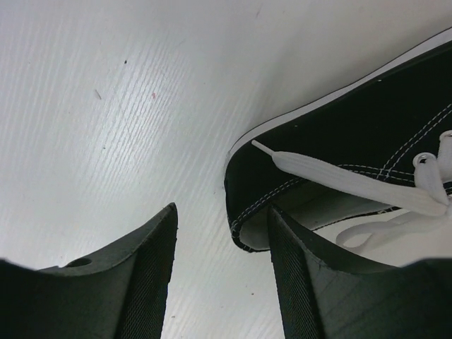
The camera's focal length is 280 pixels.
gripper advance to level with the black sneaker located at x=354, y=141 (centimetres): 2.4
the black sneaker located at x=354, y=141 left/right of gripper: right
